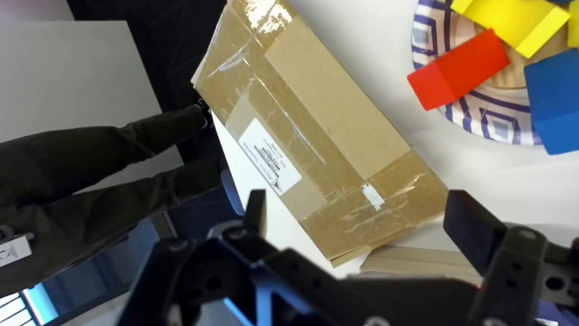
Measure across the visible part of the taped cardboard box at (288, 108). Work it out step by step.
Real size ≈ 24.9 cm
Edges: (218, 25), (398, 237)
Apparent size = √((398 − 218)² + (237 − 25)²) = 278 px
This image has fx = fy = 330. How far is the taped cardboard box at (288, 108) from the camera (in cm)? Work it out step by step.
Depth = focal length × real size ÷ apparent size = 330 × 24.9 ÷ 278 = 29.6 cm
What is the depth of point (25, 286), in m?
0.817
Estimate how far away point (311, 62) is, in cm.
26.9
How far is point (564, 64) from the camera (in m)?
0.202
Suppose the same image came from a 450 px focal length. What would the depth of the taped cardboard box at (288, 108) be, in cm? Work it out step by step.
Depth = focal length × real size ÷ apparent size = 450 × 24.9 ÷ 278 = 40.3 cm
